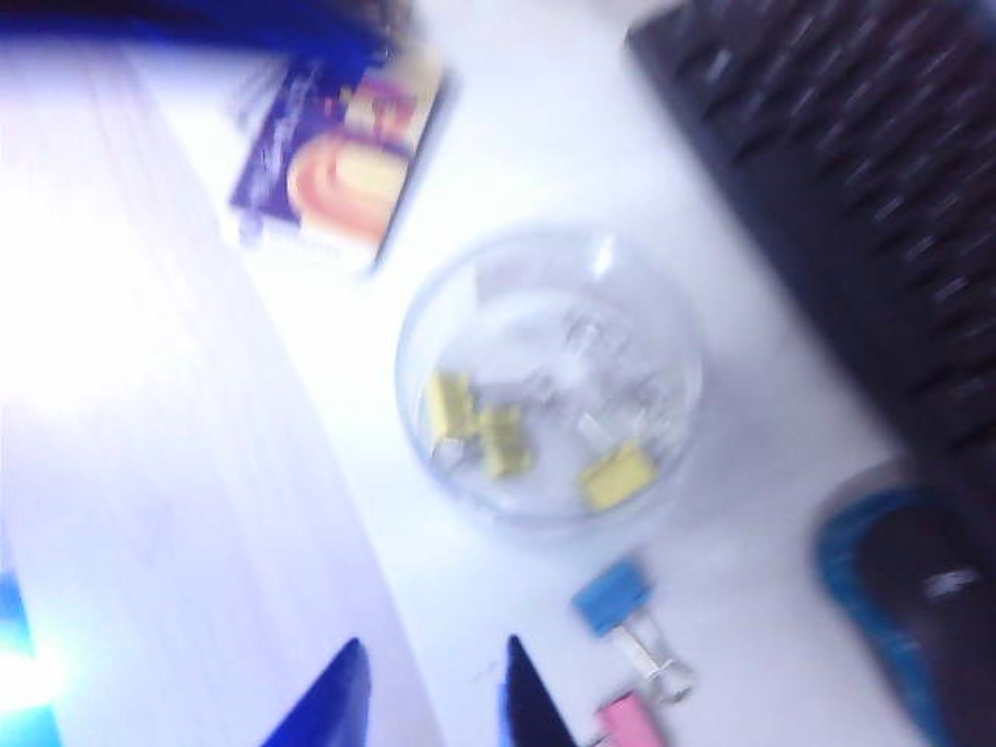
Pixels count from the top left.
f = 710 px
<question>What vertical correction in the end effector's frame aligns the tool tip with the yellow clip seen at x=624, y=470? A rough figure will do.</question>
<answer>down: 9 cm</answer>
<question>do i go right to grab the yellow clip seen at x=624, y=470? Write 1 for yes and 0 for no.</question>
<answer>1</answer>
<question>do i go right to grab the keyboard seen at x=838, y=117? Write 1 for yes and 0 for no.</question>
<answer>1</answer>
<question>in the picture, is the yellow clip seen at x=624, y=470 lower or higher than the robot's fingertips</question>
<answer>higher</answer>
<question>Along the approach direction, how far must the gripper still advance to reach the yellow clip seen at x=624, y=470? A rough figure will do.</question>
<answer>about 15 cm</answer>
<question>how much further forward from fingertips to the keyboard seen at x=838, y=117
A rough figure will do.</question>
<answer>about 24 cm</answer>
